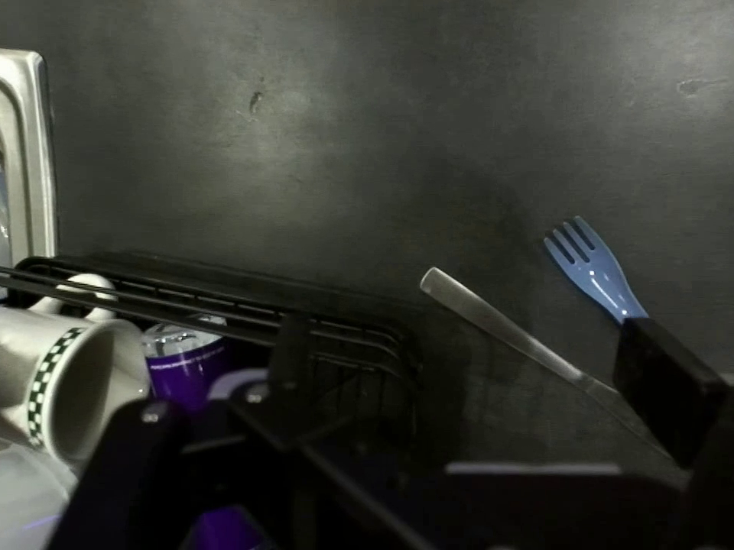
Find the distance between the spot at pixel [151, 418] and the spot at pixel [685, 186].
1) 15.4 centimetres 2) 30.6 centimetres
2)
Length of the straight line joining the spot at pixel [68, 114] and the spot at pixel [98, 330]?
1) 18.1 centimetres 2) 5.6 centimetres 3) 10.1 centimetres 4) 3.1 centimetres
1)
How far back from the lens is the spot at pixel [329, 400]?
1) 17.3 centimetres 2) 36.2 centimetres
2)
